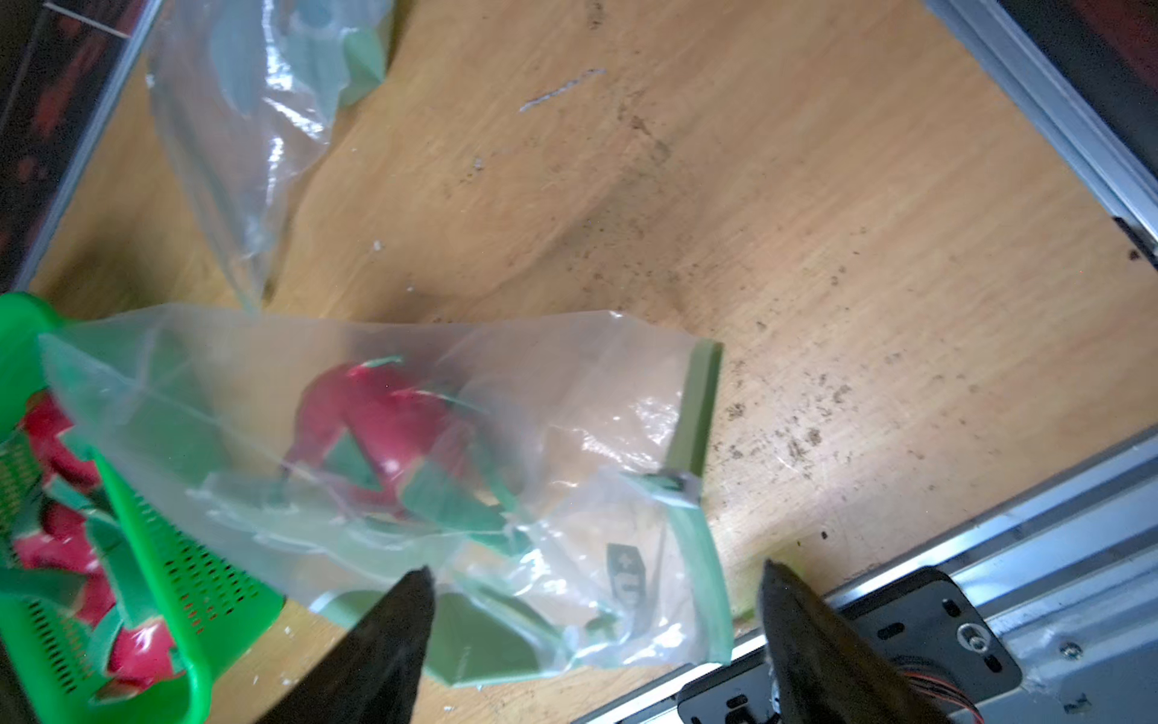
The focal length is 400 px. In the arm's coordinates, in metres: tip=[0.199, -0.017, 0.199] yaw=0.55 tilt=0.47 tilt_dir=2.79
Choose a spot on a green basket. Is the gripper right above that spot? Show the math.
Green basket: at (219, 609)
Spot straight below the gripper: (672, 410)
Offset right in the image ≈ -0.376 m
Offset up in the image ≈ -0.181 m
Image right, in the arm's axes = (cos(yaw), sin(yaw)) = (cos(0.55), sin(0.55)) = (0.853, 0.523)
Image up, in the arm's axes = (-sin(yaw), cos(yaw)) = (-0.523, 0.853)
Move = offset right × image right + offset up × image up = -0.376 × (0.853, 0.523) + (-0.181) × (-0.523, 0.853) = (-0.226, -0.351) m
Goal = tip + move = (0.199, -0.017) + (-0.226, -0.351) = (-0.027, -0.368) m
Length of the move = √((-0.226)² + (-0.351)²) = 0.417 m
Lined up (within 0.02 m)? 0.417 ≥ 0.02, so no
